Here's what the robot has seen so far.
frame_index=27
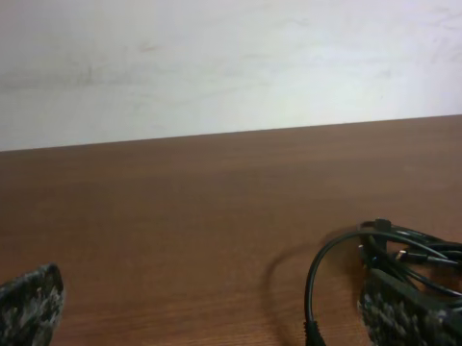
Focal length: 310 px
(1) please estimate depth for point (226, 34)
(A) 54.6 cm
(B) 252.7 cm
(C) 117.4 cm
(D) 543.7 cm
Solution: A
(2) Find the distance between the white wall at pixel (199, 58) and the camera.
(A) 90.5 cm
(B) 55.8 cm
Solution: B
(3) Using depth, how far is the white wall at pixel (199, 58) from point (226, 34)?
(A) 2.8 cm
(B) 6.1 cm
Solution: B
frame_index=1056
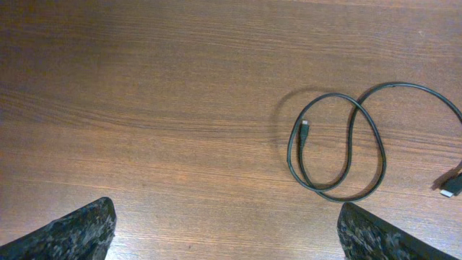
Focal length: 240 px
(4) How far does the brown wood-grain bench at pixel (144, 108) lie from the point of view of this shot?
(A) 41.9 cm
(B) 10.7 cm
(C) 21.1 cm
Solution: A
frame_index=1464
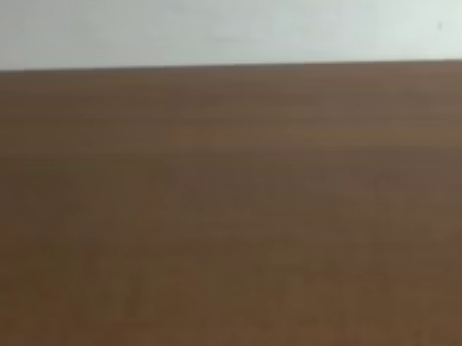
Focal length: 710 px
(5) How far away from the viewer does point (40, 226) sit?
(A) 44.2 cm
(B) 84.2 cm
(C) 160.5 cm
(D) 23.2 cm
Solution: A
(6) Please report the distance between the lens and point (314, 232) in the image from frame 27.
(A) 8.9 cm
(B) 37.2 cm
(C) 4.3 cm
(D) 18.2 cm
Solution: B
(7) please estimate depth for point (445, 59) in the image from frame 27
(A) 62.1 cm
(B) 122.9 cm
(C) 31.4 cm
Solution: A
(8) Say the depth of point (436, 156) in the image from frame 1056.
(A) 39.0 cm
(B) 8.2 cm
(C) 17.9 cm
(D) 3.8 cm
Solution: A
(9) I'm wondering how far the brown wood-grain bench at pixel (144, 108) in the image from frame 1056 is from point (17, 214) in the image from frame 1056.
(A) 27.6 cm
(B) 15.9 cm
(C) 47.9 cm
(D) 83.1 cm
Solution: A
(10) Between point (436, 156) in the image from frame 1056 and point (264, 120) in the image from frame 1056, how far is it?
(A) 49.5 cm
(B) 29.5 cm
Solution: B
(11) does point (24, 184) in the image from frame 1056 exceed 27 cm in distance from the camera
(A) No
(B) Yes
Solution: B
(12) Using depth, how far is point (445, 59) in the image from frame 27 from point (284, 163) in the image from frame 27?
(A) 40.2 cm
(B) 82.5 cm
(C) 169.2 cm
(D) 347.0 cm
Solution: A
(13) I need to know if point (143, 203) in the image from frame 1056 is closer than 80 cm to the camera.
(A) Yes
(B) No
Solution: A
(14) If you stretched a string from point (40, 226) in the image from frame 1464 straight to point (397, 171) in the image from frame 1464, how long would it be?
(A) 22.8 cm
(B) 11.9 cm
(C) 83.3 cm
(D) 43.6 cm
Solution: A
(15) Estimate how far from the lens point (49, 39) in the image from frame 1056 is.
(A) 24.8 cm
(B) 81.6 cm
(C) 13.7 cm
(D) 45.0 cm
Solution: D
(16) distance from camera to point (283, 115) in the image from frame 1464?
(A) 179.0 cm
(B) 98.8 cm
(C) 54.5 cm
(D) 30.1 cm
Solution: C
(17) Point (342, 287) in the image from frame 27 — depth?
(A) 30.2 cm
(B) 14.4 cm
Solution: A
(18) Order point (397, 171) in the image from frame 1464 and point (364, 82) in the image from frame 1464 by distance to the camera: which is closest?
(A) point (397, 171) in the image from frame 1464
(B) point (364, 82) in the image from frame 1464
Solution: A
